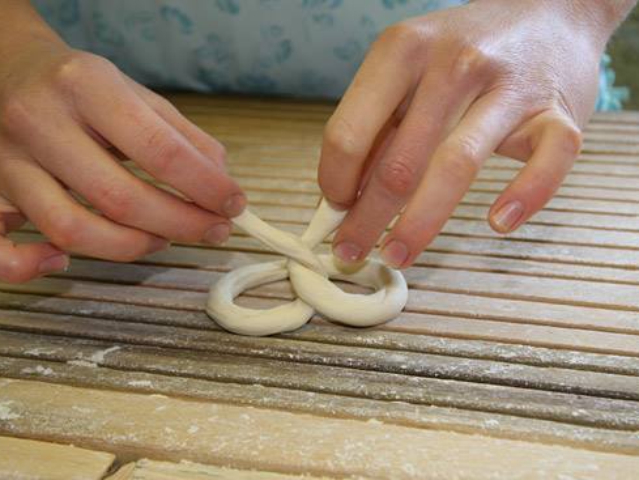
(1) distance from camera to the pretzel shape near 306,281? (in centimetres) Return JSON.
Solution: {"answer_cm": 49.8}
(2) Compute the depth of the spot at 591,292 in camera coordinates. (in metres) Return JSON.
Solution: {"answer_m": 0.509}
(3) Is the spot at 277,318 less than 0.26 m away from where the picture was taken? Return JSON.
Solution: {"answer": false}
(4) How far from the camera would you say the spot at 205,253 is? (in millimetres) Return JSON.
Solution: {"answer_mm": 562}
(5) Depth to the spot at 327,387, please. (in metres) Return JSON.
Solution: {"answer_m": 0.444}
